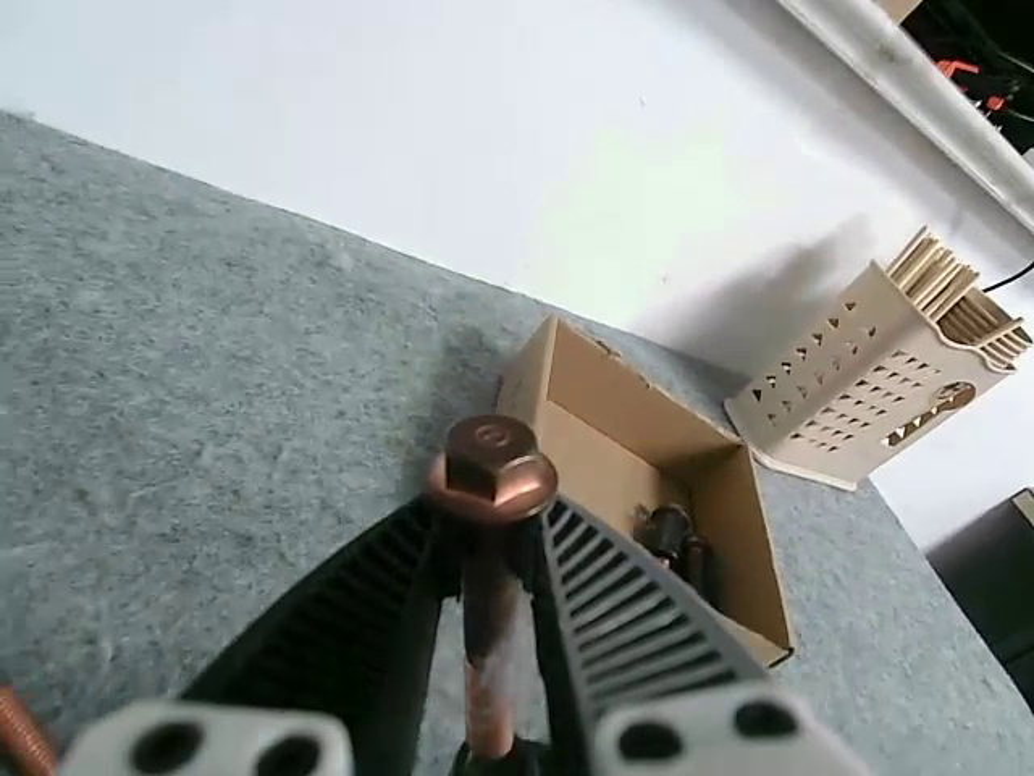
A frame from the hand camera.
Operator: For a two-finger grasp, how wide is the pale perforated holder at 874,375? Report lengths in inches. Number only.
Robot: 6.1
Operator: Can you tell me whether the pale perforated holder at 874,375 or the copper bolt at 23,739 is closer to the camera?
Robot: copper bolt
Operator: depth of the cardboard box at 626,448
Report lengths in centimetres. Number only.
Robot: 46.0
